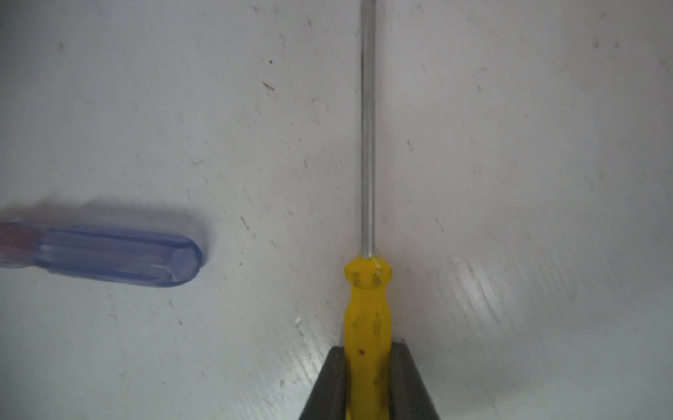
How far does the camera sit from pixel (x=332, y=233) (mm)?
89

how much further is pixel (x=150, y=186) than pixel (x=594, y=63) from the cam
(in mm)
23

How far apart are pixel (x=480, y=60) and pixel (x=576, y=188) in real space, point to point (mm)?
51

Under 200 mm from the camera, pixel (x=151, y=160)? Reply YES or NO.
YES

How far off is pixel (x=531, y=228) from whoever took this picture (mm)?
81

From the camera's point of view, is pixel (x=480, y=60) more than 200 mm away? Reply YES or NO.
NO

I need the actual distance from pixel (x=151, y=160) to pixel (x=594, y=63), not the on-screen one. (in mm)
161

